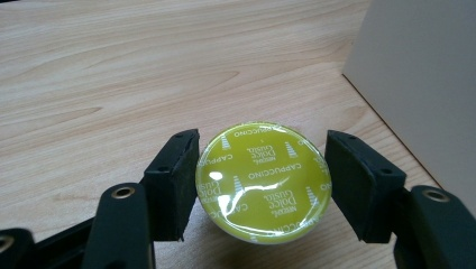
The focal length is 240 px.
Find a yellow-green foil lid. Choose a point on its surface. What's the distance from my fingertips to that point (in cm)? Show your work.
Where the fingertips would meet: pixel (258, 150), depth ≈ 11.4 cm
Yellow-green foil lid: pixel (263, 177), depth ≈ 8.4 cm
Forward = object depth - fingertip depth = 8.4 - 11.4 = -3.0 cm
Right of the fingertips ≈ -0.1 cm
Down from the fingertips ≈ 0.7 cm
Straight-line distance = sqrt(forward^2 + right^2 + down^2) = sqrt((-3.0)^2 + (-0.1)^2 + 0.7^2) = 3.1 cm
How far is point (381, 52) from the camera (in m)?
0.144
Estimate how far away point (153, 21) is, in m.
0.223
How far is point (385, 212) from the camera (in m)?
0.070
